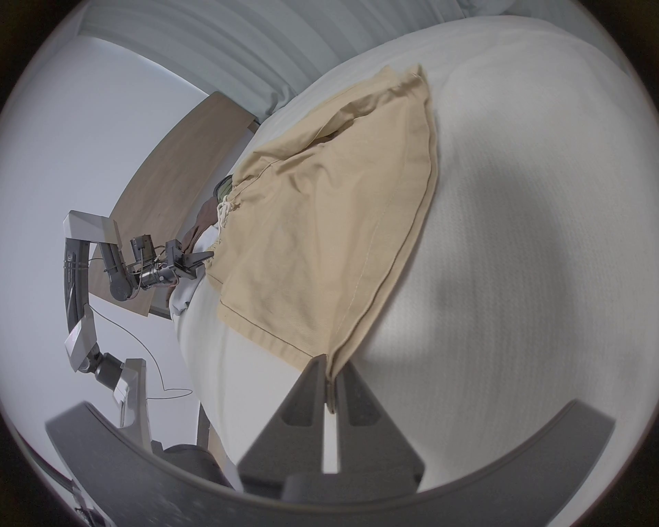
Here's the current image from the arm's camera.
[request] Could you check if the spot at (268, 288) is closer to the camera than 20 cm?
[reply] Yep
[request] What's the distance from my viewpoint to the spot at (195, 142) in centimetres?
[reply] 80.8 cm
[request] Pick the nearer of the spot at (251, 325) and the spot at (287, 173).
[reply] The spot at (251, 325)
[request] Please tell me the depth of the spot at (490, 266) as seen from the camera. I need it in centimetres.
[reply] 6.9 cm
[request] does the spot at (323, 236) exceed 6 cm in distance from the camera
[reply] Yep
